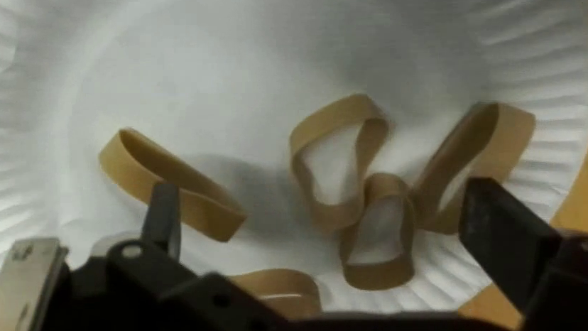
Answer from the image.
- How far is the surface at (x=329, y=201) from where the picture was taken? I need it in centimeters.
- 20.6 centimeters from the camera.
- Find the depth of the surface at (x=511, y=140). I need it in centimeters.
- It's roughly 17.6 centimeters from the lens.
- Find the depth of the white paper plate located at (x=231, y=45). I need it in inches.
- About 6.5 inches from the camera.
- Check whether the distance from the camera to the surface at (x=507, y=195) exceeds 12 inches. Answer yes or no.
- no
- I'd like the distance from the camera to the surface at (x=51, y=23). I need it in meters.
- About 0.151 meters.
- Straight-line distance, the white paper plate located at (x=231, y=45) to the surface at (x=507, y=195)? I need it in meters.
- ~0.091 meters
